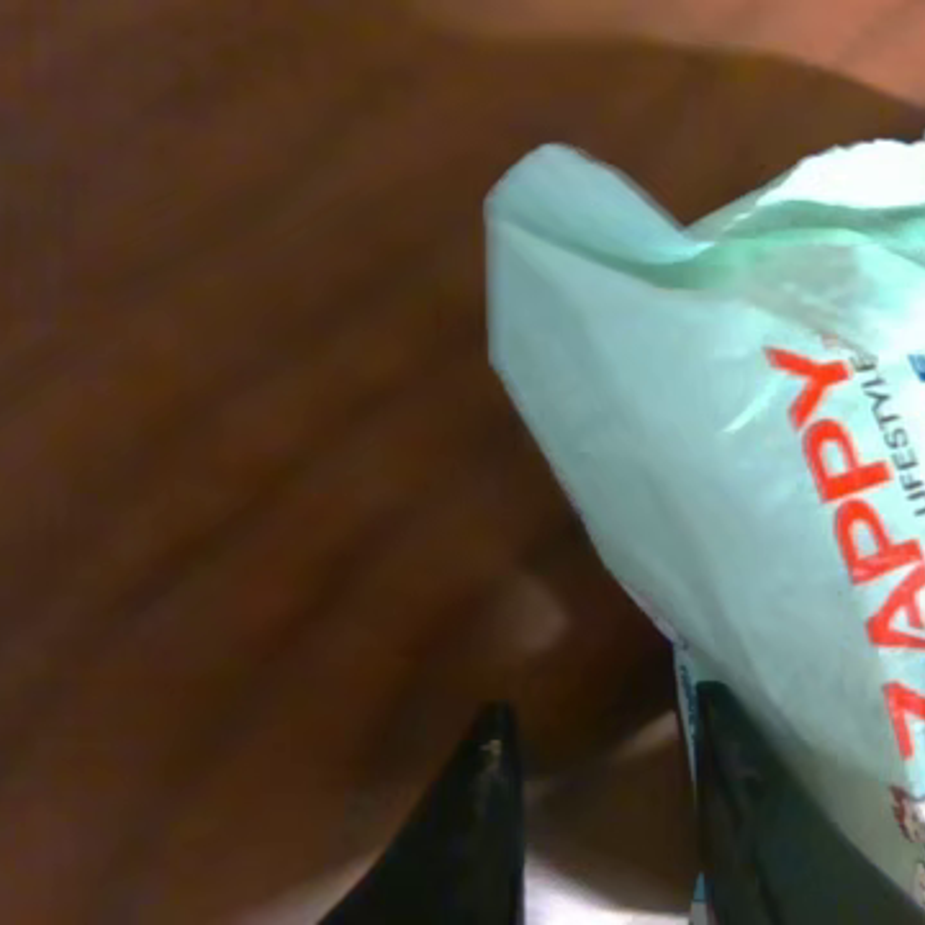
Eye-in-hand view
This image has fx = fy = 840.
Input: can u tell if the green packet at (x=805, y=373) is left or right of gripper
Output: right
Input: Where is the green packet at (x=805, y=373) vertically relative to where my hand is pointing, in the wrist camera image (centimeters)? Count down as positive.
Output: -5
Input: Camera-to-green packet at (x=805, y=373) range (centimeters)?
Output: 8
